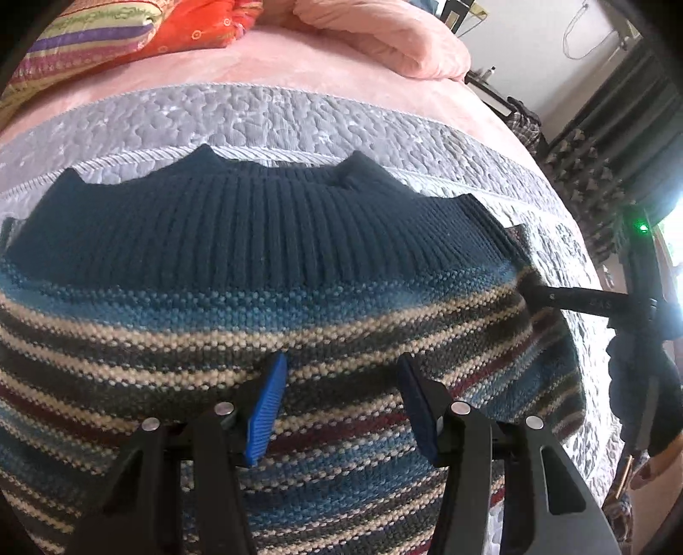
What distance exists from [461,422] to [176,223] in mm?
152

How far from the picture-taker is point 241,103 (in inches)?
8.45

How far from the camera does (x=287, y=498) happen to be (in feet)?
0.28

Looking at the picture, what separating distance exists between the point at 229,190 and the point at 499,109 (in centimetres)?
179.2

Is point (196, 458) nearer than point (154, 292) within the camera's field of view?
Yes

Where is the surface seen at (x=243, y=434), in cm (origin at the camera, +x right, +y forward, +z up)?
(-3.0, 6.7, -4.4)

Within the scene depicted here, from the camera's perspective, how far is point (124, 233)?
0.10 meters

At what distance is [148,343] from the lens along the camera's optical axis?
0.09 meters

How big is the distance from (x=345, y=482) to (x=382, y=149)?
0.29 meters

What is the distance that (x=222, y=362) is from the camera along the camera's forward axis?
101mm

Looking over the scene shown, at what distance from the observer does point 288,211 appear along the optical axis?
13.9cm

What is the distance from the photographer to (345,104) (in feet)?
0.91

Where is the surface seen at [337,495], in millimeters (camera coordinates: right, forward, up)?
(-1, 92, -94)

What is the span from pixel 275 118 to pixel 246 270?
193mm

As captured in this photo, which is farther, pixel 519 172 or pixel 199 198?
pixel 519 172

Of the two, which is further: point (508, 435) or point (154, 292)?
point (154, 292)

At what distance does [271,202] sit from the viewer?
14.0 centimetres

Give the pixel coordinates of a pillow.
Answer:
(383, 39)
